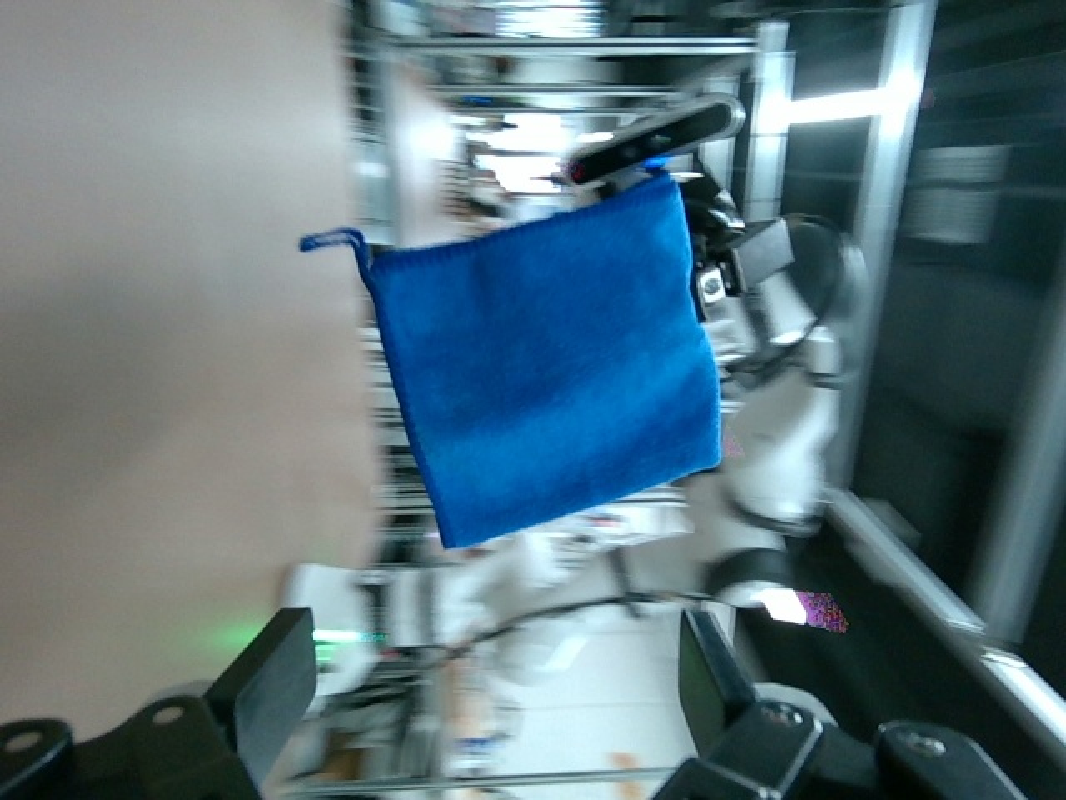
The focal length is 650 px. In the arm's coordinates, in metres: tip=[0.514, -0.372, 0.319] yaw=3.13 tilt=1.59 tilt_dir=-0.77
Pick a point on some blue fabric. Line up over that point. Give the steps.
Blue fabric: pixel (550, 357)
Where the gripper would land: left of the image
Gap right in the image ≈ -0.152 m (measured in the arm's xy plane; from this camera angle, the point appears right of the landing spot)
Gap up in the image ≈ 0.043 m
Image right, in the arm's axes = (cos(yaw), sin(yaw)) = (cos(3.13), sin(3.13)) = (-1.000, 0.012)
Image up, in the arm's axes = (-sin(yaw), cos(yaw)) = (-0.012, -1.000)
Move = gap right * image right + gap up * image up = -0.152 * (-1.000, 0.012) + 0.043 * (-0.012, -1.000) = (0.151, -0.045) m
Goal = tip + move = (0.514, -0.372) + (0.151, -0.045) = (0.665, -0.417) m
Length of the move = sqrt(0.151^2 + (-0.045)^2) = 0.158 m
Lined up to begin with (within 0.02 m)? 0.158 >= 0.02, so no
